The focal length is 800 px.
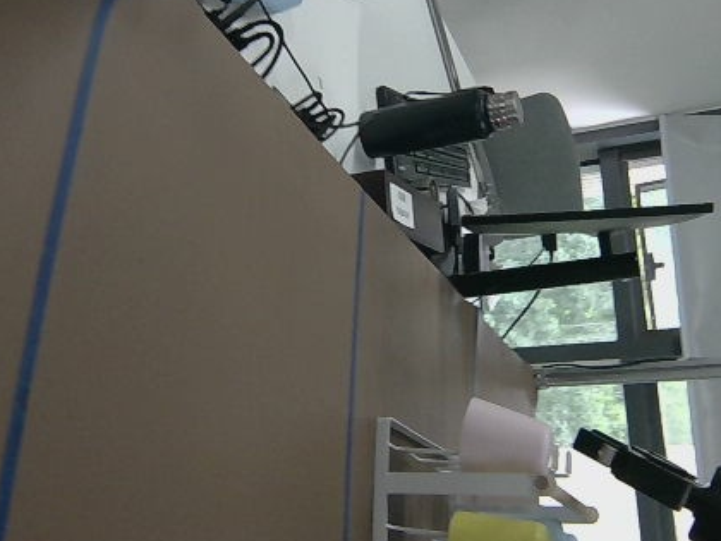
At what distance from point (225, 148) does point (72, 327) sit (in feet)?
0.670

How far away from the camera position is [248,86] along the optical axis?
2.078 feet

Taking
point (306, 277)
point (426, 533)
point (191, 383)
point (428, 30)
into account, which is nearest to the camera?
point (191, 383)

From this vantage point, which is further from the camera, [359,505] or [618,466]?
[618,466]

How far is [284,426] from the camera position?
61.6 cm

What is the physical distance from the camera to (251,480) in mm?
569

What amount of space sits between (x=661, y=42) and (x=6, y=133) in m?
2.552

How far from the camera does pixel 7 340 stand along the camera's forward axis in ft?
1.329

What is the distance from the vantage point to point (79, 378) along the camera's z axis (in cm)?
44.4

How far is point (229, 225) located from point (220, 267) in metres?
0.035

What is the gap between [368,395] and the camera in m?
0.741

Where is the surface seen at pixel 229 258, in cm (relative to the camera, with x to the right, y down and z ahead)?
(-9.6, -0.9, 58.2)

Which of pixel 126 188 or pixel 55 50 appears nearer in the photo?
pixel 55 50

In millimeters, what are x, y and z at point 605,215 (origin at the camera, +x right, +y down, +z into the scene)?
(335, -76, 1096)

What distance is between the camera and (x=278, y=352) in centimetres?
62.2

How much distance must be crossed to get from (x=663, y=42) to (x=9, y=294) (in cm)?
258.3

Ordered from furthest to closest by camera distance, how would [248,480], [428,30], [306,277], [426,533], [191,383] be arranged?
[428,30] > [426,533] > [306,277] > [248,480] > [191,383]

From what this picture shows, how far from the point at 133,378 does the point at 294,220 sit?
9.15 inches

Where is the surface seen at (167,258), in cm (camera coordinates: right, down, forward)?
(-12.6, -0.8, 52.1)

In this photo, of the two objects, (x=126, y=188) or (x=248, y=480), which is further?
(x=248, y=480)

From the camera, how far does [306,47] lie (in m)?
0.954

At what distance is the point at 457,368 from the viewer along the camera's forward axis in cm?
95.2

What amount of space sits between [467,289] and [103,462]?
0.694m
